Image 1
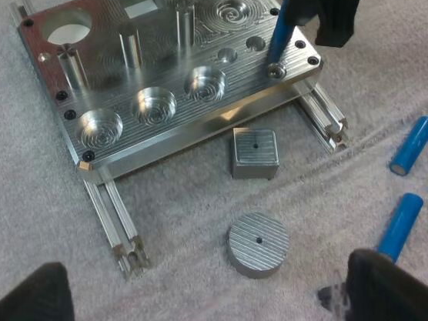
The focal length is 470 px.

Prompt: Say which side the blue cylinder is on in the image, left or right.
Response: Right.

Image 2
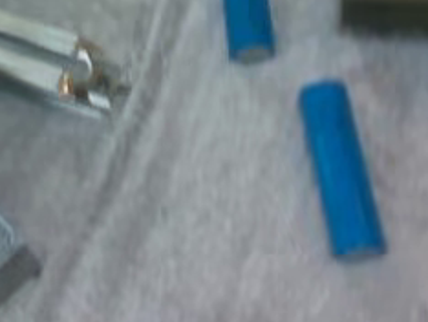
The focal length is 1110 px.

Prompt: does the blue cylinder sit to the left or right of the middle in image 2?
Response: Right.

